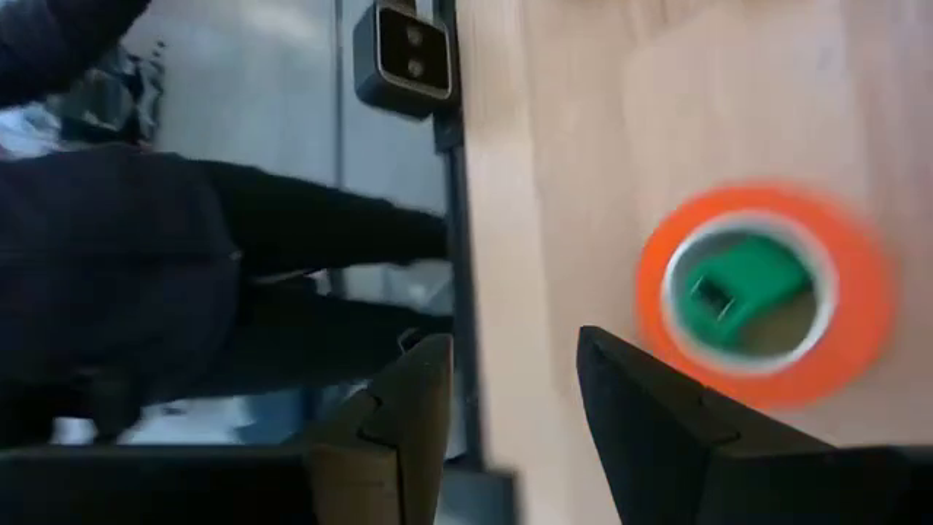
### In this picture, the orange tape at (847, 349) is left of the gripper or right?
right

